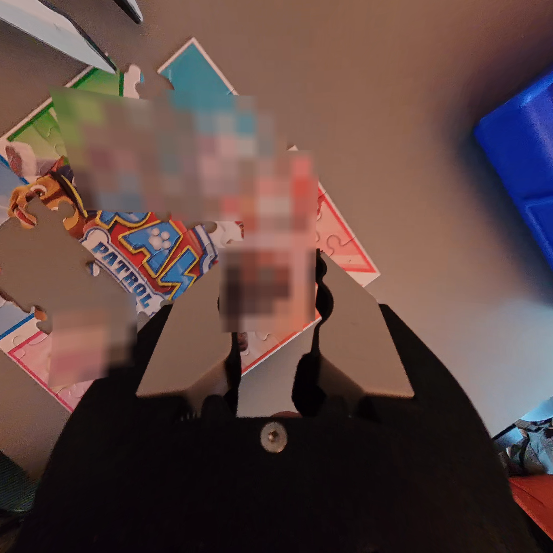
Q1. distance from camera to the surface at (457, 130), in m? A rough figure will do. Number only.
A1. 0.17

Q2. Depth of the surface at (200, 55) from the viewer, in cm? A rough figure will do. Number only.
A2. 16

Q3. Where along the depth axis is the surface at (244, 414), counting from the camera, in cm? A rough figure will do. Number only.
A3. 20

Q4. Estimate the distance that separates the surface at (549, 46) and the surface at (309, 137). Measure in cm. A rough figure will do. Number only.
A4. 19

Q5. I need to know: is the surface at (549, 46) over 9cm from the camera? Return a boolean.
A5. true

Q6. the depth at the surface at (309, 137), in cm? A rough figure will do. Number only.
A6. 17

